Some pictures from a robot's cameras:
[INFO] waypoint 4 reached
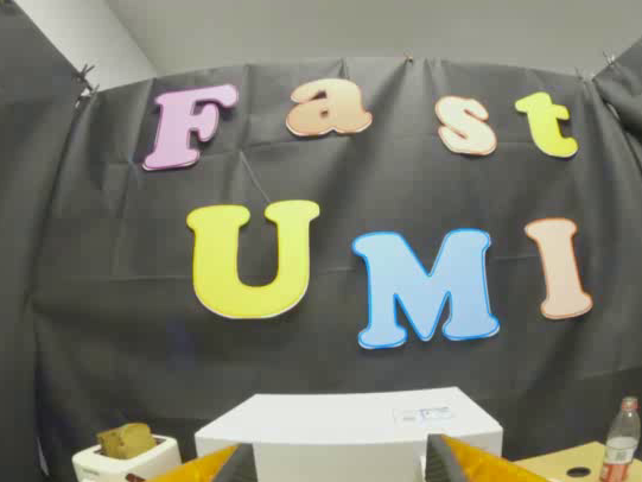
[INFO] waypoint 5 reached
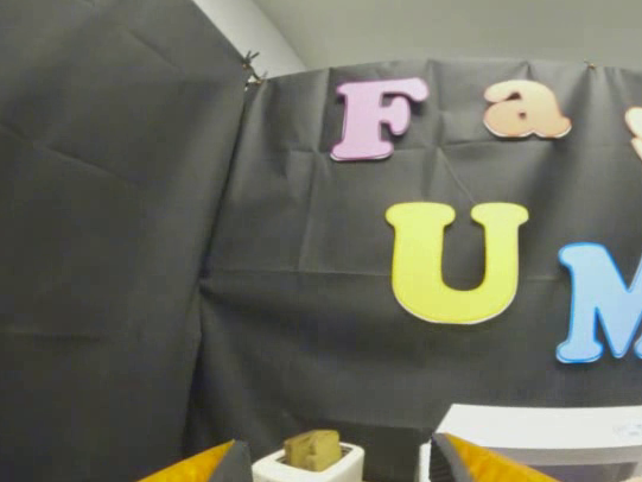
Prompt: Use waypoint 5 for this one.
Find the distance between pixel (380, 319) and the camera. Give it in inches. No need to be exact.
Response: 34 inches.

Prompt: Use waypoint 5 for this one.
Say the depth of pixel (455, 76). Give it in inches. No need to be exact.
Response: 43 inches.

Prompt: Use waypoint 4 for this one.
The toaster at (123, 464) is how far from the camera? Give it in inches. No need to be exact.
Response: 18 inches.

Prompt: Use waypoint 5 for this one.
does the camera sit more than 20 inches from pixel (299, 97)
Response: Yep.

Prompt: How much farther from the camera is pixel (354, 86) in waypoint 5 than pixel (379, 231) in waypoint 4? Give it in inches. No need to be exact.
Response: 9 inches.

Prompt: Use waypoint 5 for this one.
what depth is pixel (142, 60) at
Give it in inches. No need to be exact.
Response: 34 inches.

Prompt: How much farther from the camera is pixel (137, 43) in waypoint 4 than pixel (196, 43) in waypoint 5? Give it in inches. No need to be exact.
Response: 48 inches.

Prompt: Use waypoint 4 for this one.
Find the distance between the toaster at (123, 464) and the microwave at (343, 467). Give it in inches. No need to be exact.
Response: 15 inches.

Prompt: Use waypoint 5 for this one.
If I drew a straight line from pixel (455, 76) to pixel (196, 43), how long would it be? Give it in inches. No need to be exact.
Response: 34 inches.

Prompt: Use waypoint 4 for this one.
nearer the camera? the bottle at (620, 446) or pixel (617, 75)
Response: The bottle at (620, 446).

